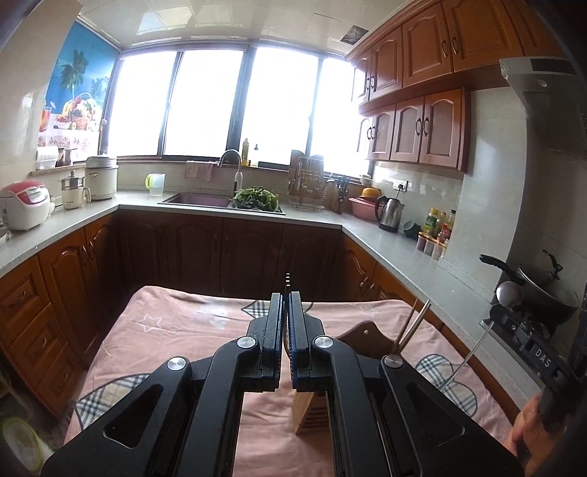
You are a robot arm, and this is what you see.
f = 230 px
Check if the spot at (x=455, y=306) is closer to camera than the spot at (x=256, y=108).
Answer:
yep
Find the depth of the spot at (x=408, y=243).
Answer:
It's roughly 117.3 centimetres from the lens.
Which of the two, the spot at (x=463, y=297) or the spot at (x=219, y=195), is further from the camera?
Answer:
The farther one is the spot at (x=219, y=195).
